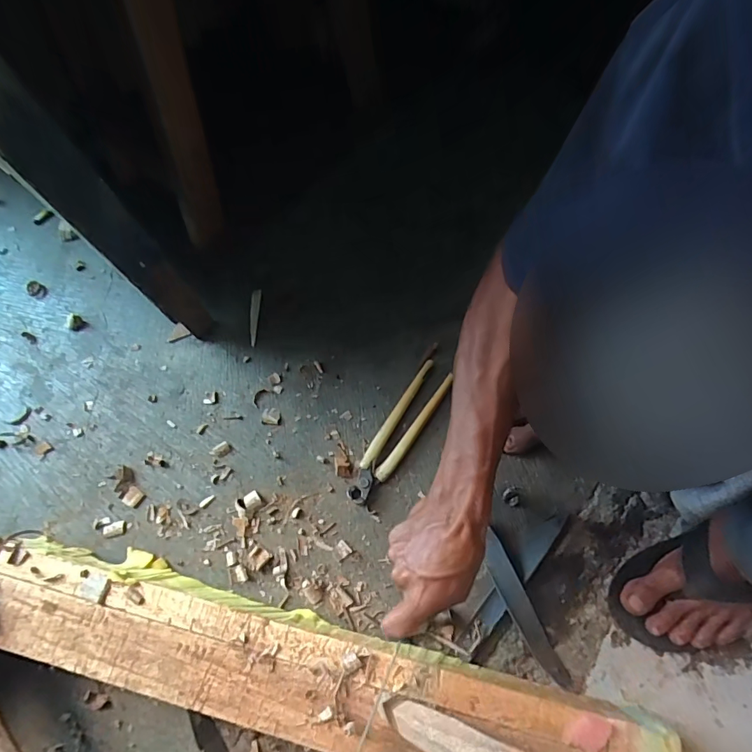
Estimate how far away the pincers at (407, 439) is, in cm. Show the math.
Endpoints: (450, 372), (356, 504)
Actual size ≈ 22.5 cm
Size in the image = √((450 - 356)² + (504 - 372)²) = 162 px
Focal length ≈ 450 px
Distance from the camera = focal length · actual size / size in the image = 450 · 22.5 / 162 = 62.5 cm
